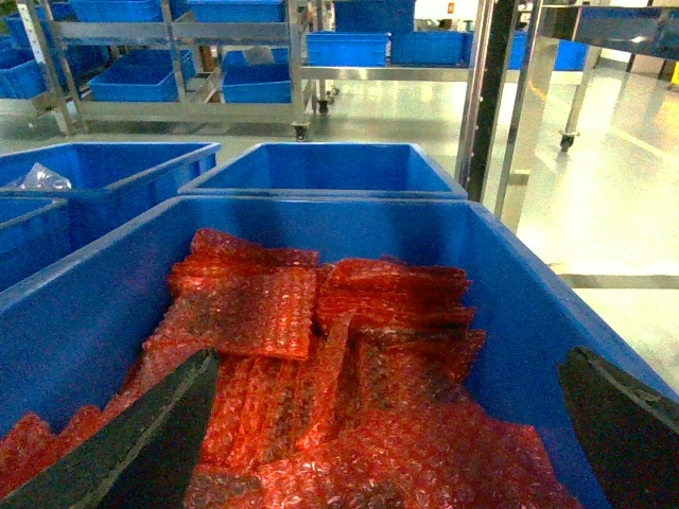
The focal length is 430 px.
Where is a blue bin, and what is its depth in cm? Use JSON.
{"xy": [289, 159], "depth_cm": 92.0}
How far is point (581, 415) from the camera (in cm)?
9.3
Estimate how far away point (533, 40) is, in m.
0.634
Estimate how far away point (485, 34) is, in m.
0.650
